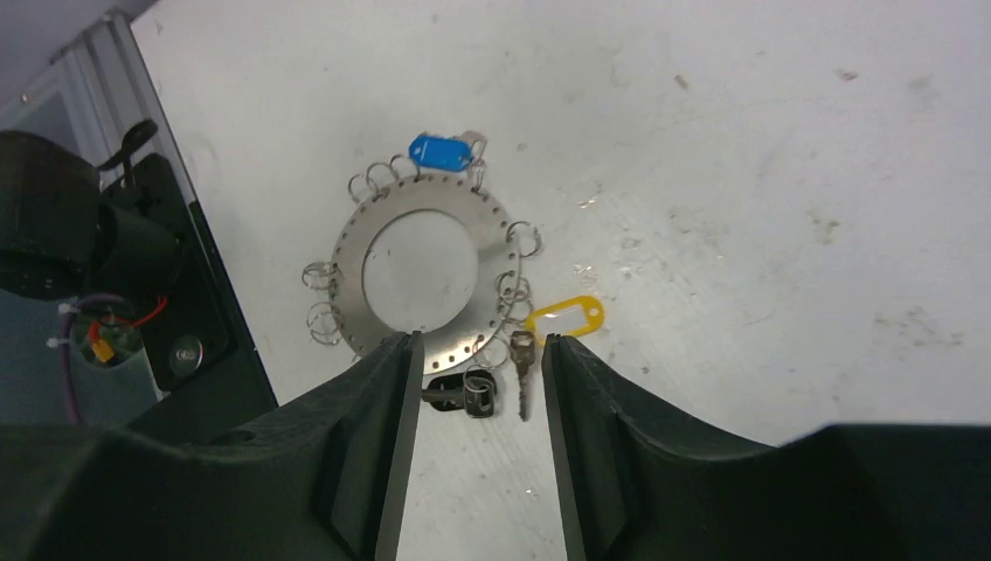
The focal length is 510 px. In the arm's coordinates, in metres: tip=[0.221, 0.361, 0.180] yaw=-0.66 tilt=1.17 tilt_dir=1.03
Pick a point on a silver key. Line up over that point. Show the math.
Silver key: pixel (521, 368)
Going straight down, the gripper lands at: (564, 383)
Error right in the picture ≈ -0.026 m
Error up in the picture ≈ 0.009 m
Picture right, in the arm's axes = (cos(yaw), sin(yaw)) = (cos(-0.66), sin(-0.66)) = (0.790, -0.613)
Picture up, in the arm's axes = (-sin(yaw), cos(yaw)) = (0.613, 0.790)
Move = error right × picture right + error up × picture up = -0.026 × (0.790, -0.613) + 0.009 × (0.613, 0.790) = (-0.015, 0.023) m
Target = tip + move = (0.221, 0.361) + (-0.015, 0.023) = (0.206, 0.384) m
Distance to move = √((-0.015)² + 0.023²) = 0.027 m
Lined up before moving (within 0.02 m)? 0.027 ≥ 0.02, so no
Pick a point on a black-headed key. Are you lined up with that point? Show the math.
Black-headed key: pixel (462, 392)
Going straight down, the gripper lands at: (564, 383)
Error right in the picture ≈ -0.063 m
Error up in the picture ≈ -0.004 m
Picture right, in the arm's axes = (cos(yaw), sin(yaw)) = (cos(-0.66), sin(-0.66)) = (0.790, -0.613)
Picture up, in the arm's axes = (-sin(yaw), cos(yaw)) = (0.613, 0.790)
Move = error right × picture right + error up × picture up = -0.063 × (0.790, -0.613) + (-0.004) × (0.613, 0.790) = (-0.052, 0.035) m
Target = tip + move = (0.221, 0.361) + (-0.052, 0.035) = (0.169, 0.396) m
Distance to move = √((-0.052)² + 0.035²) = 0.063 m
Lined up (within 0.02 m)? 0.063 ≥ 0.02, so no
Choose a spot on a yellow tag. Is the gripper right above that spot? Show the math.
Yellow tag: pixel (565, 317)
Going straight down, the gripper lands at: (564, 383)
Error right in the picture ≈ 0.003 m
Error up in the picture ≈ 0.039 m
Picture right, in the arm's axes = (cos(yaw), sin(yaw)) = (cos(-0.66), sin(-0.66)) = (0.790, -0.613)
Picture up, in the arm's axes = (-sin(yaw), cos(yaw)) = (0.613, 0.790)
Move = error right × picture right + error up × picture up = 0.003 × (0.790, -0.613) + 0.039 × (0.613, 0.790) = (0.026, 0.029) m
Target = tip + move = (0.221, 0.361) + (0.026, 0.029) = (0.247, 0.390) m
Distance to move = √(0.026² + 0.029²) = 0.039 m
Lined up (within 0.02 m)? 0.039 ≥ 0.02, so no
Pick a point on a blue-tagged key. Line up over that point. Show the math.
Blue-tagged key: pixel (438, 151)
Going straight down, the gripper lands at: (564, 383)
Error right in the picture ≈ -0.081 m
Error up in the picture ≈ 0.163 m
Picture right, in the arm's axes = (cos(yaw), sin(yaw)) = (cos(-0.66), sin(-0.66)) = (0.790, -0.613)
Picture up, in the arm's axes = (-sin(yaw), cos(yaw)) = (0.613, 0.790)
Move = error right × picture right + error up × picture up = -0.081 × (0.790, -0.613) + 0.163 × (0.613, 0.790) = (0.036, 0.178) m
Target = tip + move = (0.221, 0.361) + (0.036, 0.178) = (0.257, 0.539) m
Distance to move = √(0.036² + 0.178²) = 0.182 m
Lined up before moving (within 0.02 m)? 0.182 ≥ 0.02, so no
